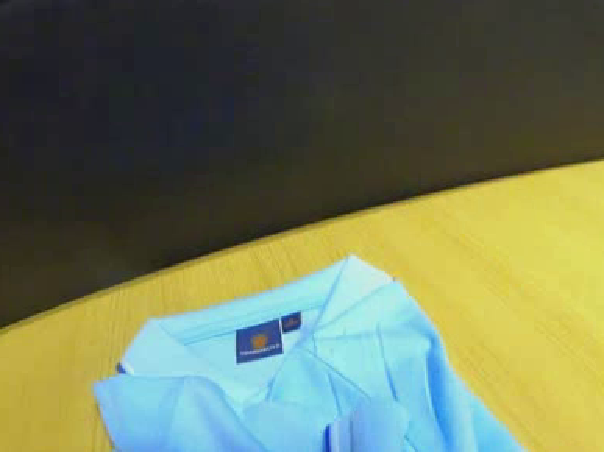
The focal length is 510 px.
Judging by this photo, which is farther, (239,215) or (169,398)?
(239,215)

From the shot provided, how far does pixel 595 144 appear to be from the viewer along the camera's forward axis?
433 mm

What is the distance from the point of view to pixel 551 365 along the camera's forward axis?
21.4 centimetres

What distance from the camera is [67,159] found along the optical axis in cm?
30.7

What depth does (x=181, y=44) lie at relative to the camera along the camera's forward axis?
286 millimetres

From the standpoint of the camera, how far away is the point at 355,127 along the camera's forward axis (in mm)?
359

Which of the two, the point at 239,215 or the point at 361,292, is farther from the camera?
the point at 239,215

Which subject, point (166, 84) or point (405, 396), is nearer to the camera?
point (405, 396)

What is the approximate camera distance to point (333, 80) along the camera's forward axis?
0.332m

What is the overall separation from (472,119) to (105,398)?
34.7cm

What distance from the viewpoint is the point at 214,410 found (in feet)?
0.731

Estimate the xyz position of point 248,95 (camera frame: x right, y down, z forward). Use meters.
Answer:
(-0.037, -0.099, 0.322)

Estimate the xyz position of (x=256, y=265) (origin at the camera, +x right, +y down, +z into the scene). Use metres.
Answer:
(-0.034, 0.033, 0.376)

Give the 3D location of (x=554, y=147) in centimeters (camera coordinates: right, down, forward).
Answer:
(22.7, -9.5, 42.0)

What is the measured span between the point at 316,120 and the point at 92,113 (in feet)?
0.494

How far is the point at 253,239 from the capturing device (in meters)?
0.403

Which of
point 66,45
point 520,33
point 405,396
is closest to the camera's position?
point 405,396

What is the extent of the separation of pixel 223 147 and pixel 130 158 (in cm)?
6.4

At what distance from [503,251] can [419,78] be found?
0.156 meters

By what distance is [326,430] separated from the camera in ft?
0.642

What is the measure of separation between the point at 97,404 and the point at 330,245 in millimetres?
208

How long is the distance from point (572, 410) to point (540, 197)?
248 millimetres

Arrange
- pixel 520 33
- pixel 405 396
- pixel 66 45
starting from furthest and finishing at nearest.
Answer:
1. pixel 520 33
2. pixel 66 45
3. pixel 405 396
